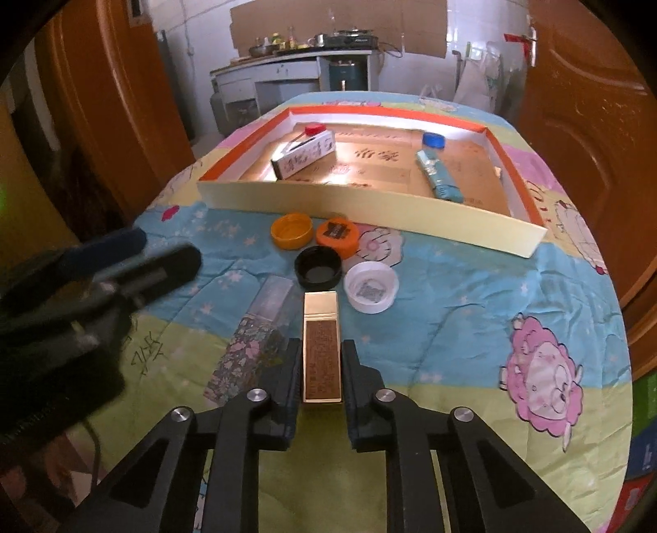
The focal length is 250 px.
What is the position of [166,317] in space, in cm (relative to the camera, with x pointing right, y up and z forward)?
(-11.2, -2.6, 15.5)

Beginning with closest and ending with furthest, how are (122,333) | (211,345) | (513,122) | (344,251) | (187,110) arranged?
(122,333), (211,345), (344,251), (513,122), (187,110)

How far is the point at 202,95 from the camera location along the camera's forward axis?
189.4cm

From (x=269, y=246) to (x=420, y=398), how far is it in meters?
0.143

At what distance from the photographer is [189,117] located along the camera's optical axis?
2.054 m

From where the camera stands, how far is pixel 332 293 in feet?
0.443

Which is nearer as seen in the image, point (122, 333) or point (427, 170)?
point (122, 333)

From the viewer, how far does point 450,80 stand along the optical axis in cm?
126.0

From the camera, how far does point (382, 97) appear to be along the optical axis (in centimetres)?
44.5

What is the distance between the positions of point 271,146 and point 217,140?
7.966 ft

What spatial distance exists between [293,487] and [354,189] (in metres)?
0.181

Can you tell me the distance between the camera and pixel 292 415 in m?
0.077

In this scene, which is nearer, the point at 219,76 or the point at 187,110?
the point at 219,76

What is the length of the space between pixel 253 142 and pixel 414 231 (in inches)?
8.70

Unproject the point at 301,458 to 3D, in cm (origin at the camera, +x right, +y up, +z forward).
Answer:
(-1.1, -8.5, 10.0)

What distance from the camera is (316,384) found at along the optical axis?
10.3 centimetres

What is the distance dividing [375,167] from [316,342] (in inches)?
7.56

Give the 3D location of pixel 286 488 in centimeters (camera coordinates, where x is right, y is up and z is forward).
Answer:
(-1.8, -9.9, 9.0)

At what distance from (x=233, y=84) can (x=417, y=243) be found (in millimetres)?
2027

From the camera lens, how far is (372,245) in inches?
6.84

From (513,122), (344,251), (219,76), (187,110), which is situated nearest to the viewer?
(344,251)

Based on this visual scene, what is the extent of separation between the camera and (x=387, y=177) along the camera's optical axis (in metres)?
0.222

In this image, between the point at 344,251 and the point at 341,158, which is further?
the point at 341,158
